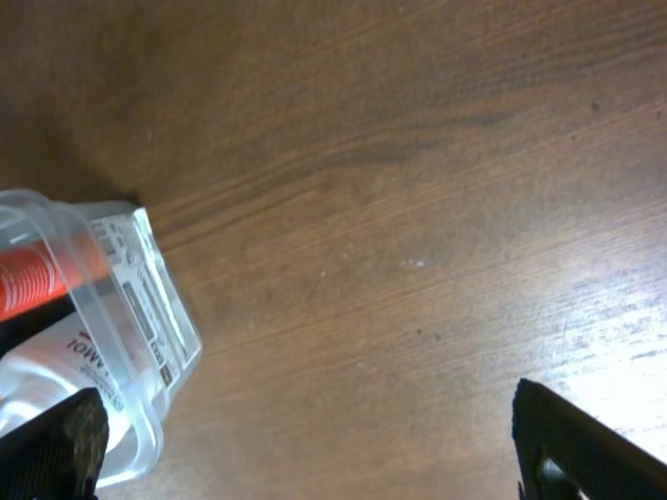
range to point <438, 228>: 260 millimeters
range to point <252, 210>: 263 millimeters
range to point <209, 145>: 257 millimeters
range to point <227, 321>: 277 millimeters
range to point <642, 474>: 65 millimeters
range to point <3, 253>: 161 millimeters
